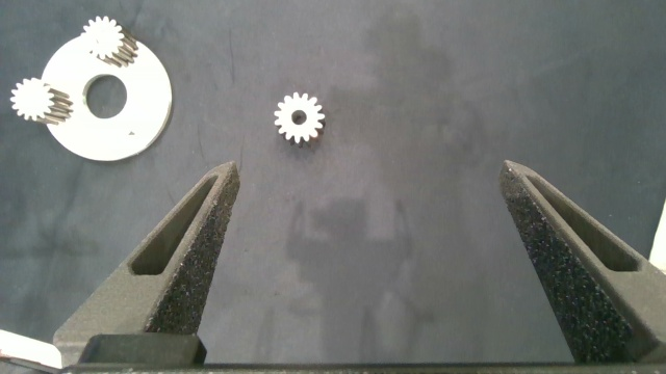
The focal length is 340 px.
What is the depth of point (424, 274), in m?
0.364
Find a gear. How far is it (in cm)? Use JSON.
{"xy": [299, 121], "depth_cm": 35.2}
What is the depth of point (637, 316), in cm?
6.7
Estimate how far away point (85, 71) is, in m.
0.359
